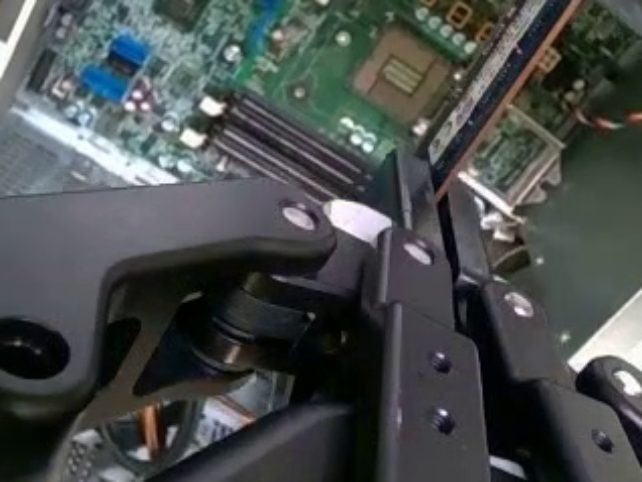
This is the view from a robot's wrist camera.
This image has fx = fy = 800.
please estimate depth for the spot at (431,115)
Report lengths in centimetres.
It's about 41.8 centimetres away.
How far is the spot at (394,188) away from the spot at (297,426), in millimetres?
Roughly 68 millimetres.
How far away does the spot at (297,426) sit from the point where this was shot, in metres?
I'd say 0.082 metres.
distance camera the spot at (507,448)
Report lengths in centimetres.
The depth is 10.0 centimetres.
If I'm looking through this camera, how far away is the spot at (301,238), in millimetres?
The depth is 107 millimetres.
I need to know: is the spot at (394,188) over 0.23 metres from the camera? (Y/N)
N
